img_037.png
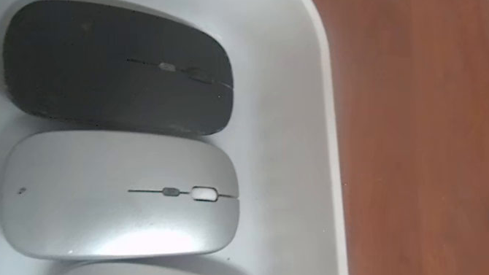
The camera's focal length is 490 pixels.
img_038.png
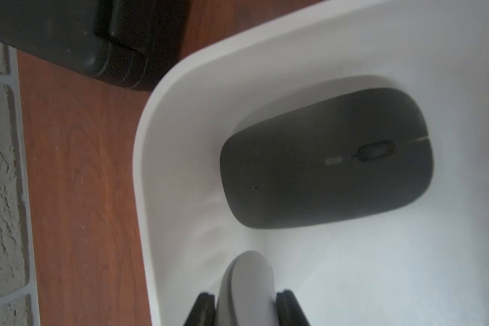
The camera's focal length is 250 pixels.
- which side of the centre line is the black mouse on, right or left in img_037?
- left
